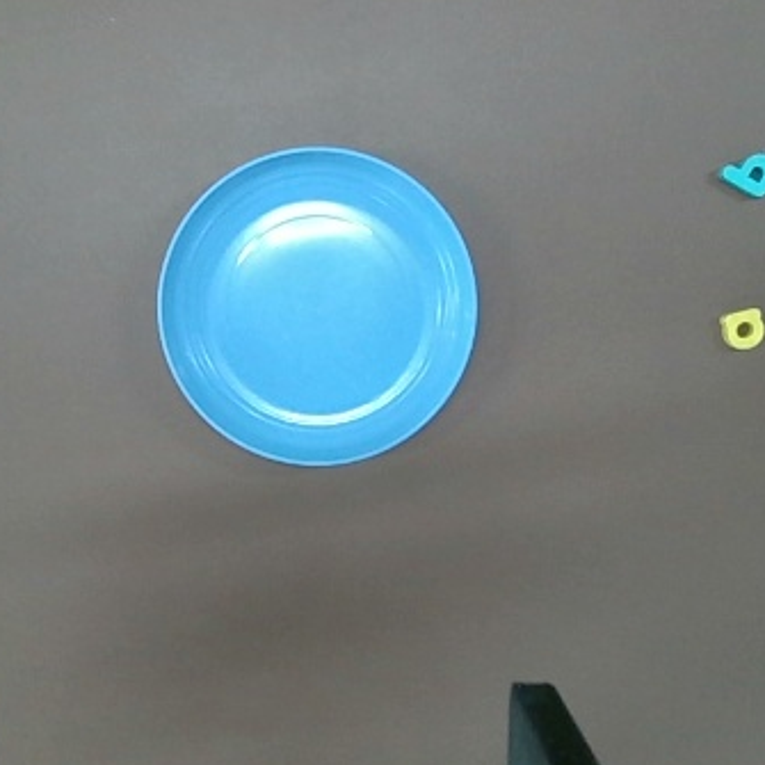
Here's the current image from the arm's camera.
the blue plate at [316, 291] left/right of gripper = right
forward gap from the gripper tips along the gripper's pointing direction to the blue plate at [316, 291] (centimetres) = 40.9
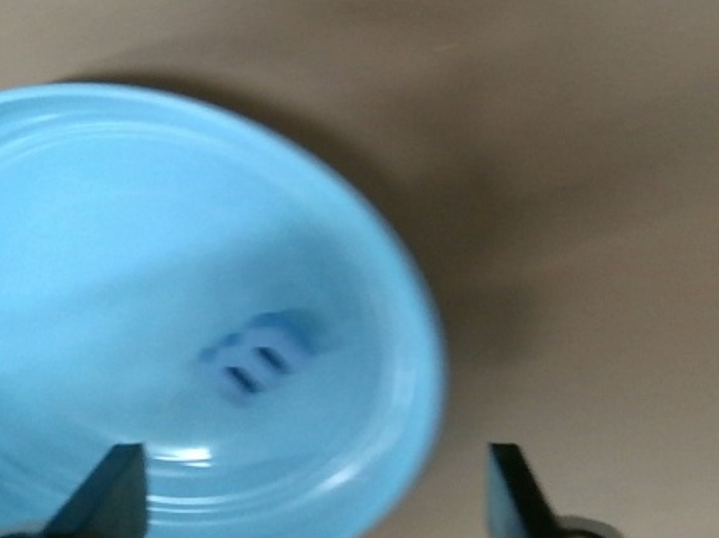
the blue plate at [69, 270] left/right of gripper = left
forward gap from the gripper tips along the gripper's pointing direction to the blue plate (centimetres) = 5.2
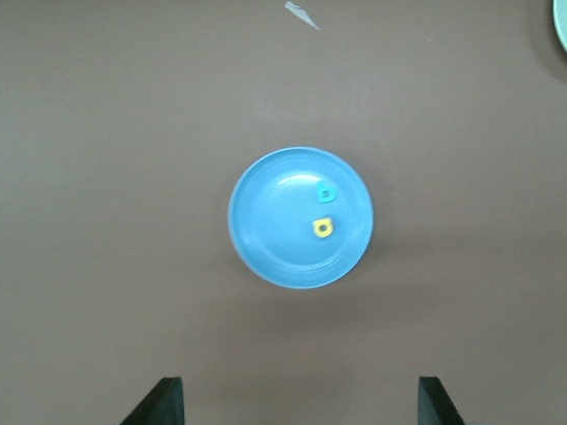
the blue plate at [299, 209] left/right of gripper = left
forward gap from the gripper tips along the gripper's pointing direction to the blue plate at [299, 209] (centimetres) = 40.8
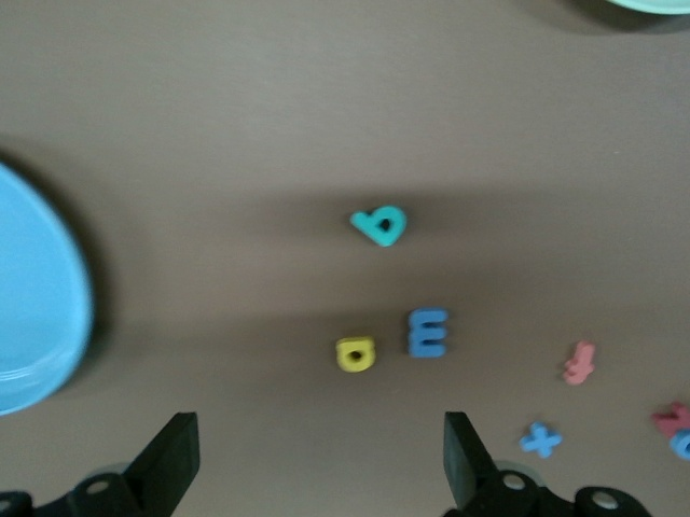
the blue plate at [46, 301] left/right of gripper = left
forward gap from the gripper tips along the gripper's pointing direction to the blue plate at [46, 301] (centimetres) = 12.5
